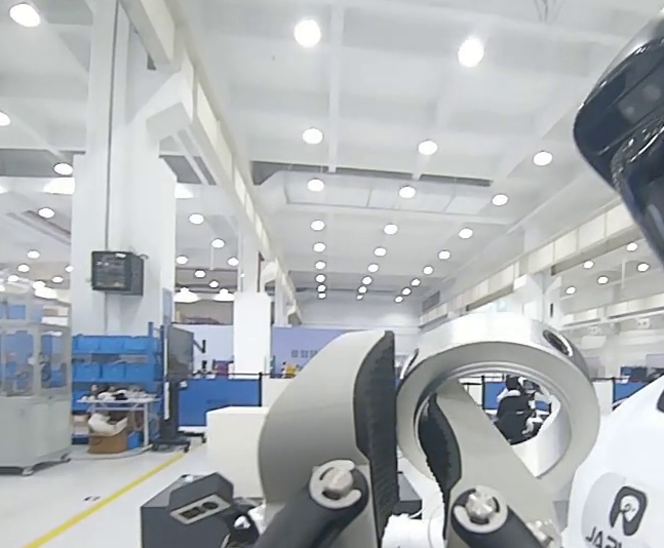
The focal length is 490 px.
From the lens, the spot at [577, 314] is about 8.14 m away.
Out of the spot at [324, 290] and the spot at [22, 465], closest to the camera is the spot at [22, 465].
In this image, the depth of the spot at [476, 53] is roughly 5.81 m.
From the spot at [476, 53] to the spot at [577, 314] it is 4.67 m.
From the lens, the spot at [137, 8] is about 4.96 m away.
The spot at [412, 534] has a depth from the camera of 0.66 m.
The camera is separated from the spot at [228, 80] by 6.66 m.
